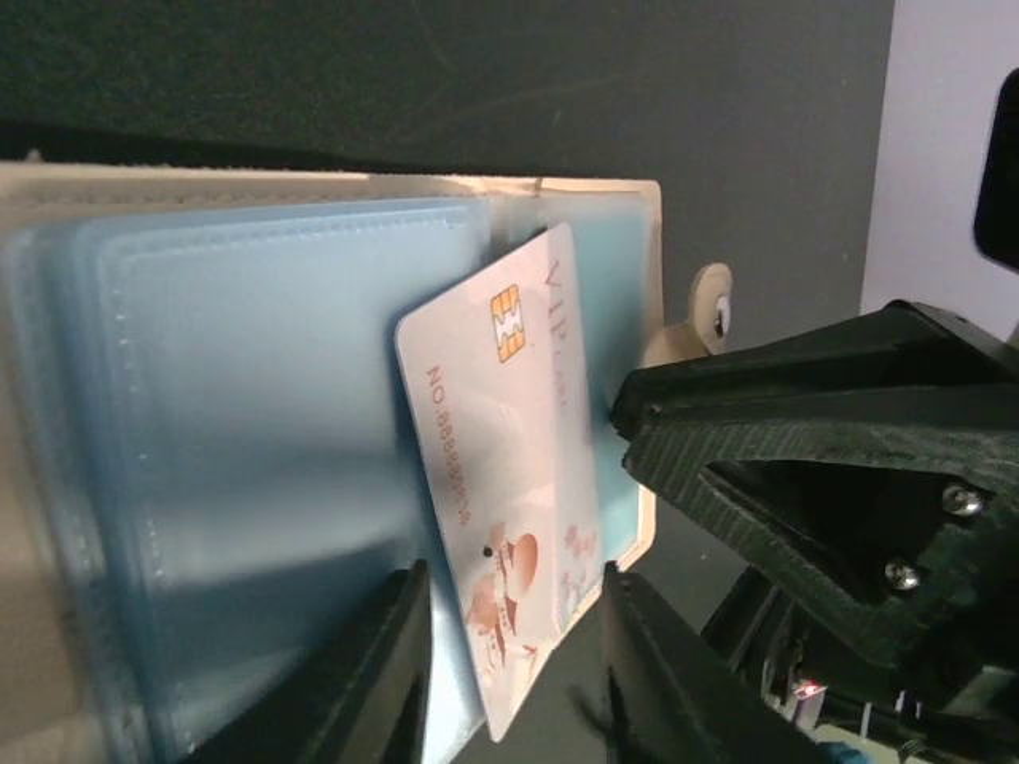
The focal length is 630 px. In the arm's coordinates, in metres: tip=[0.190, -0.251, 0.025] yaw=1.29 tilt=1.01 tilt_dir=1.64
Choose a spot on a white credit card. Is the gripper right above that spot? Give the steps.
White credit card: pixel (494, 366)
Where the gripper would land: (453, 582)
Offset right in the image ≈ 0.010 m
Offset up in the image ≈ 0.034 m
Image right, in the arm's axes = (cos(yaw), sin(yaw)) = (cos(1.29), sin(1.29)) = (0.277, 0.961)
Image up, in the arm's axes = (-sin(yaw), cos(yaw)) = (-0.961, 0.277)
Move = offset right × image right + offset up × image up = 0.010 × (0.277, 0.961) + 0.034 × (-0.961, 0.277) = (-0.030, 0.019) m
Target = tip + move = (0.190, -0.251) + (-0.030, 0.019) = (0.160, -0.232) m
Distance to move = √((-0.030)² + 0.019²) = 0.036 m
Lined up (within 0.02 m)? 0.036 ≥ 0.02, so no
